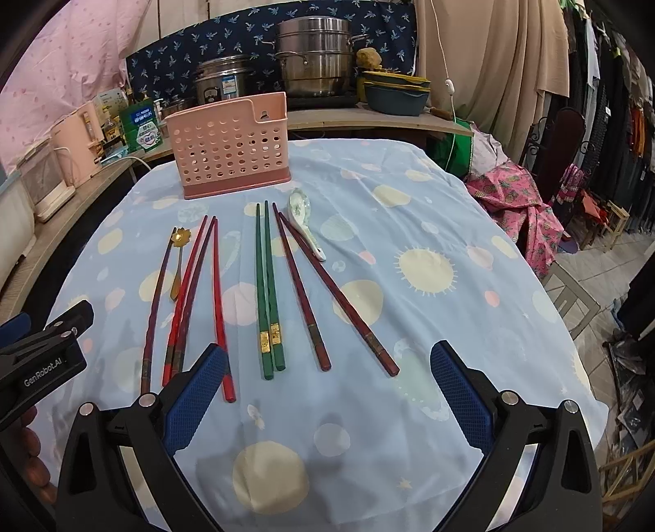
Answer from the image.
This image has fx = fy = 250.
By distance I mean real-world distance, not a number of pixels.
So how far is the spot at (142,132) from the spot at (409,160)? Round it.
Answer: 78 cm
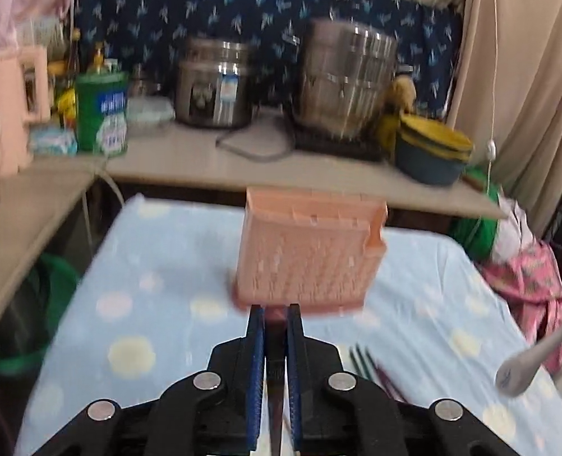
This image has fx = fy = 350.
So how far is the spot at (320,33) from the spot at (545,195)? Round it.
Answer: 110 cm
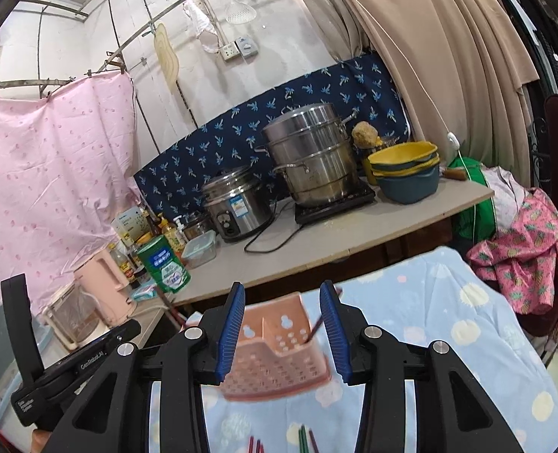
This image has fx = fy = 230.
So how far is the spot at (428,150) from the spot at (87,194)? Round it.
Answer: 139 cm
